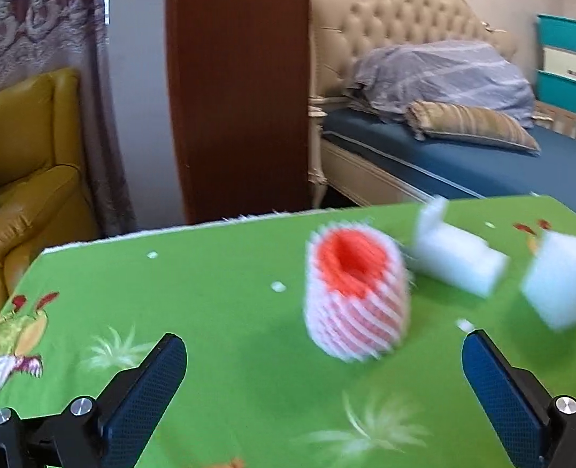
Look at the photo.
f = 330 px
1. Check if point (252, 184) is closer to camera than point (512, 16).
yep
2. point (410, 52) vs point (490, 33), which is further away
point (490, 33)
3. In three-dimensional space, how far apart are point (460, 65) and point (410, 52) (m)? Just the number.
0.32
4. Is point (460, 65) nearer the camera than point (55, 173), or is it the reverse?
point (55, 173)
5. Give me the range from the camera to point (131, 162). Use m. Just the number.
1.27
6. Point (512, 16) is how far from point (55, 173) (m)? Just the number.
3.54
